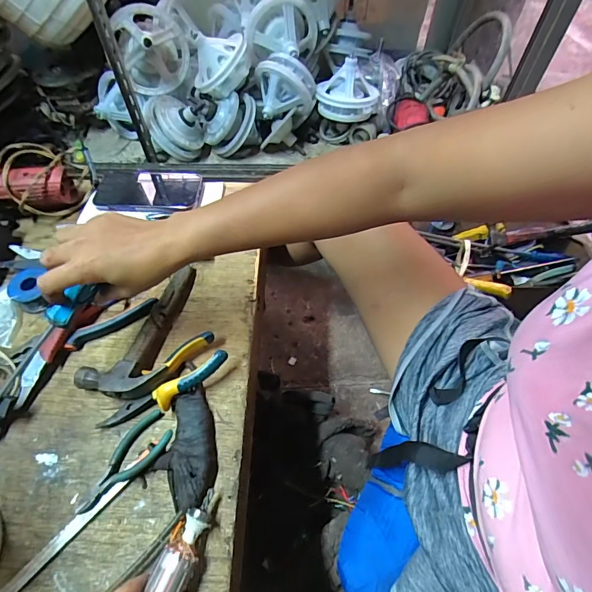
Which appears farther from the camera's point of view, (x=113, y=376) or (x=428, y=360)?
(x=428, y=360)

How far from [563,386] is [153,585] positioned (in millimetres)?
366

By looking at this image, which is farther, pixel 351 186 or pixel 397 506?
pixel 397 506

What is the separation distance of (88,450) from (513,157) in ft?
1.61

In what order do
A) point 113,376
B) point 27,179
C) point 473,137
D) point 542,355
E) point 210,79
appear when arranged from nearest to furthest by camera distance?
point 542,355 → point 473,137 → point 113,376 → point 27,179 → point 210,79

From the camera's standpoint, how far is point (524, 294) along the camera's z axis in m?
0.80

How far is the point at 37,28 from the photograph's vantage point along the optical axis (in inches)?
30.15

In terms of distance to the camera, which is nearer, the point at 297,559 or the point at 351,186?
the point at 351,186

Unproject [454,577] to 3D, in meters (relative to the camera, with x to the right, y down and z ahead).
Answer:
(0.141, 0.250, 0.354)

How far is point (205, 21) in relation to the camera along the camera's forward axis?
0.92 metres

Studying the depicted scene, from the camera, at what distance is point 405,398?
21.24 inches

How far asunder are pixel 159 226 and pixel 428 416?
1.184ft

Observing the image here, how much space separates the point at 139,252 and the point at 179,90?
69.4 cm

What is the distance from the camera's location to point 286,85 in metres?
0.88

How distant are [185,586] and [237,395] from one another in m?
0.19

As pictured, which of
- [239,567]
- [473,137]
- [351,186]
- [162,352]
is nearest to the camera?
[473,137]

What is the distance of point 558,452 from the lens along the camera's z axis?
0.733 ft

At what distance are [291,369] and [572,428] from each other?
636 millimetres

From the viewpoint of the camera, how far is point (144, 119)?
823 mm

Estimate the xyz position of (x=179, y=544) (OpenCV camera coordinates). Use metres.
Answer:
(-0.108, 0.230, 0.371)

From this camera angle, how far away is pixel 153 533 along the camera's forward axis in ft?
1.32

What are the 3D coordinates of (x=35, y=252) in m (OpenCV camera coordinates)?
(-0.374, -0.062, 0.574)

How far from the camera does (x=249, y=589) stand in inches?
25.13
